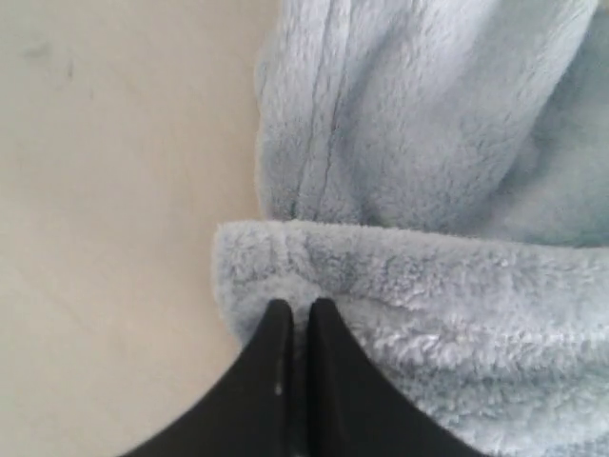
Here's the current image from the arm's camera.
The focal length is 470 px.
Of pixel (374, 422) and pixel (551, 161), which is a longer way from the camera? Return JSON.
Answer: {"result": "pixel (551, 161)"}
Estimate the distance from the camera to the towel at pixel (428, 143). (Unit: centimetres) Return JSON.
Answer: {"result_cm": 14.2}
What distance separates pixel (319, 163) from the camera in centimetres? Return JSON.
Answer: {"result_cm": 14.6}
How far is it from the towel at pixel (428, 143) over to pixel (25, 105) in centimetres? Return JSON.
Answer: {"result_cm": 15.8}
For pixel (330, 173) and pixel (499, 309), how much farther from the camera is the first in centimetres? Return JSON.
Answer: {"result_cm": 2.7}
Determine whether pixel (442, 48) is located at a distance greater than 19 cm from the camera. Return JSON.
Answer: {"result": false}
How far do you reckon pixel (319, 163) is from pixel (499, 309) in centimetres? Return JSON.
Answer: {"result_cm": 6.5}
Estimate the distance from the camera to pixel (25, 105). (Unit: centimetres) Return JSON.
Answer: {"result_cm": 19.0}
